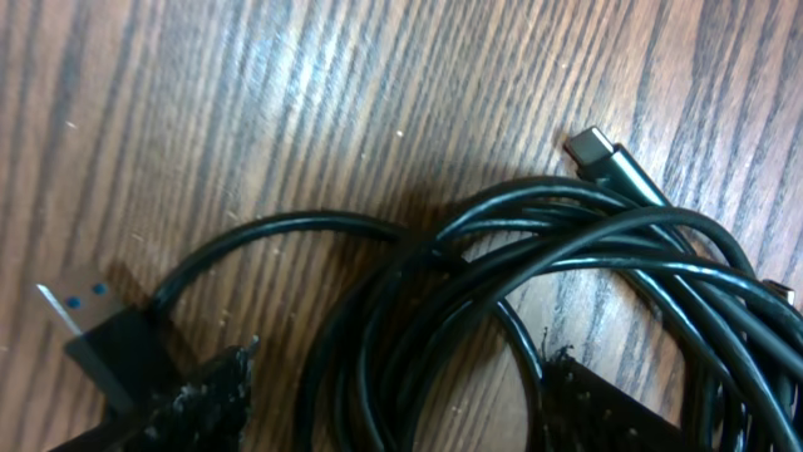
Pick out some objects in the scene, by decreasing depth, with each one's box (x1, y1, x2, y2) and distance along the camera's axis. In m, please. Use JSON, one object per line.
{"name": "black USB cable", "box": [136, 128, 803, 452], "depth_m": 0.108}
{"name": "black USB cable", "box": [36, 267, 181, 413], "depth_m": 0.089}

